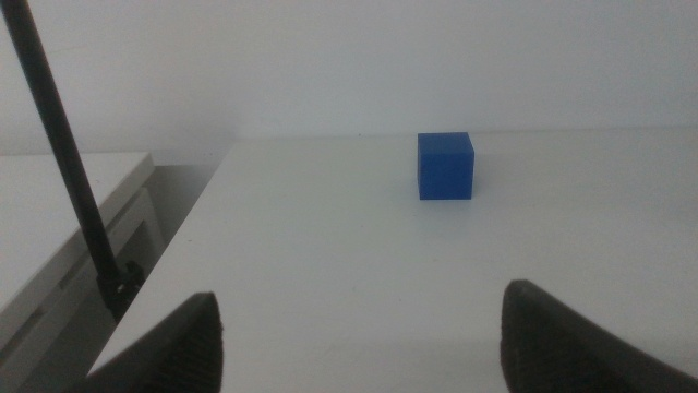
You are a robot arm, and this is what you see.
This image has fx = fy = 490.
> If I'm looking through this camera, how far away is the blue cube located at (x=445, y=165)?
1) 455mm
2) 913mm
1
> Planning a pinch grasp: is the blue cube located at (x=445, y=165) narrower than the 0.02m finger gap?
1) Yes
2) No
2
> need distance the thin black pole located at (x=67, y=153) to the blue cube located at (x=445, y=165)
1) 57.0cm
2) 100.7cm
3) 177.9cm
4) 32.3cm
4
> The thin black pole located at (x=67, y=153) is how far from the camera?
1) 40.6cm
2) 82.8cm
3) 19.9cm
1
